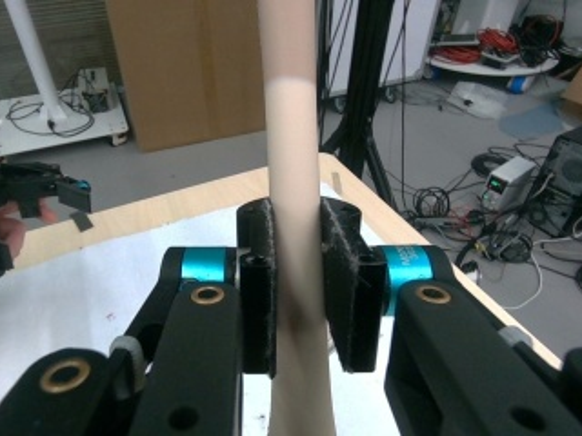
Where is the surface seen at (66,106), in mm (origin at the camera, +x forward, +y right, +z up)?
(2042, -1225, 611)

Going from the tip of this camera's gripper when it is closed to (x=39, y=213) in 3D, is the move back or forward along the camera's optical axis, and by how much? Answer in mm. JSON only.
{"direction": "forward", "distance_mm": 258}

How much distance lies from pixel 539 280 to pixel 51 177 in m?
1.531

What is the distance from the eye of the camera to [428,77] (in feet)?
9.205

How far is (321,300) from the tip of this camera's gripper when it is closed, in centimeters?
2.1

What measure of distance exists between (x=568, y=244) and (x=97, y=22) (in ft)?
7.976

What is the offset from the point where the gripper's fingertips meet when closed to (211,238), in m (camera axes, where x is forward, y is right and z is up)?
(0.432, -0.109, -0.023)

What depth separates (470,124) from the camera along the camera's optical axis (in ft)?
7.573

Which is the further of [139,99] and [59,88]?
[59,88]

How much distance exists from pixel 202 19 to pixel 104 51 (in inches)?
33.51

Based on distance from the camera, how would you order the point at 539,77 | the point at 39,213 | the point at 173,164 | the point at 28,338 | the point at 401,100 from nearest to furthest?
1. the point at 39,213
2. the point at 28,338
3. the point at 173,164
4. the point at 401,100
5. the point at 539,77

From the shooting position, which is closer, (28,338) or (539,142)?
(28,338)

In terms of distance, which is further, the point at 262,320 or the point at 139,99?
the point at 139,99

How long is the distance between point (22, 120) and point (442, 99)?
2441 millimetres

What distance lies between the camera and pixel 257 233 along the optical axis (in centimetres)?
8.8

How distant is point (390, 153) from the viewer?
6.753 ft

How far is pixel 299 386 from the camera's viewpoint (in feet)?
0.327

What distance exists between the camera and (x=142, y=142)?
6.208 feet

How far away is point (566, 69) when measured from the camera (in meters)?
2.770

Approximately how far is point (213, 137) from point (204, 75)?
328mm

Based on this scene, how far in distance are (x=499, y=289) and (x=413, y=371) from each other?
1497mm

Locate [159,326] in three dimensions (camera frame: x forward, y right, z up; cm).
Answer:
(6.8, -2.4, -1.9)

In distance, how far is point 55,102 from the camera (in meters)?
1.906

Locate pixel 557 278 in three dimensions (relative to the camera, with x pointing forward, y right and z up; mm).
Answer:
(1438, 908, -209)

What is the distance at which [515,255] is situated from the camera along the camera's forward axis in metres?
1.466

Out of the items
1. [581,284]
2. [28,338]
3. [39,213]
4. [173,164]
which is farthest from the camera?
[173,164]

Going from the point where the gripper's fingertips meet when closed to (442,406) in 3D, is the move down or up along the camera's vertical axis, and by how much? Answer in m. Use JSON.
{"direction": "down", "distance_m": 0.019}
